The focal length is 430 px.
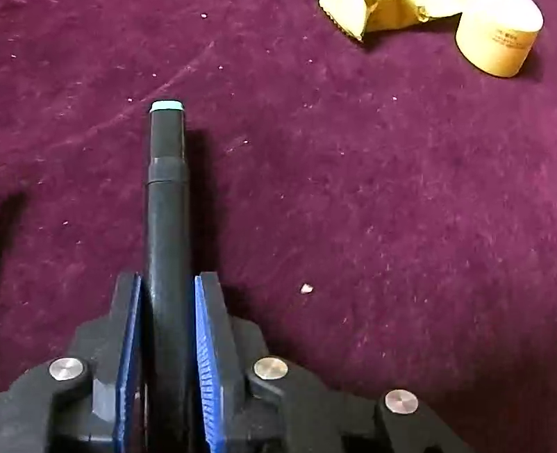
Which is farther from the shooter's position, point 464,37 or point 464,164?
point 464,37

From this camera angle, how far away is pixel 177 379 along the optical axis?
104mm

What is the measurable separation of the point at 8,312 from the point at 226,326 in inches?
3.24

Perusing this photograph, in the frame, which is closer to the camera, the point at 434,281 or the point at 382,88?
the point at 434,281

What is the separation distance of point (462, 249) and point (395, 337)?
1.59 inches

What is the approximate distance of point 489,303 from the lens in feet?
0.437

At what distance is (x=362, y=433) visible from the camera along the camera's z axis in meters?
0.074

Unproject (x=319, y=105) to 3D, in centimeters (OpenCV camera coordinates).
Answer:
(1.7, -4.7, 16.6)

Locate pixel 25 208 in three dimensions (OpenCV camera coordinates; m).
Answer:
(-0.094, -0.005, 0.140)

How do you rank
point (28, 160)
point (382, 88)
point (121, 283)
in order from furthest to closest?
1. point (382, 88)
2. point (28, 160)
3. point (121, 283)

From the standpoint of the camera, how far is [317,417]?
0.072 meters

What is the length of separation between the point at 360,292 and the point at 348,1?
0.123 metres

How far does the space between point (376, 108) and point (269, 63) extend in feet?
0.164

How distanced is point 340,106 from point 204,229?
0.244 feet

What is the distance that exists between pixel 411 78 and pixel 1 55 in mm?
206

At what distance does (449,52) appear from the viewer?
186 mm

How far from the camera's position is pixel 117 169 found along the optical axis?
14.9cm

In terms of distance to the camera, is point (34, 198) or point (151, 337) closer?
point (151, 337)

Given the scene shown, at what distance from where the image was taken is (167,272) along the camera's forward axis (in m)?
0.115

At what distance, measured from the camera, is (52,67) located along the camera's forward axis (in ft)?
0.569

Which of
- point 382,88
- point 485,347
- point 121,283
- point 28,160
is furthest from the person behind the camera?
point 382,88

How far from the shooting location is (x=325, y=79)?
173 mm

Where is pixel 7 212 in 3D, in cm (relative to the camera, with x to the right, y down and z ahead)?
(-10.1, -0.4, 13.8)
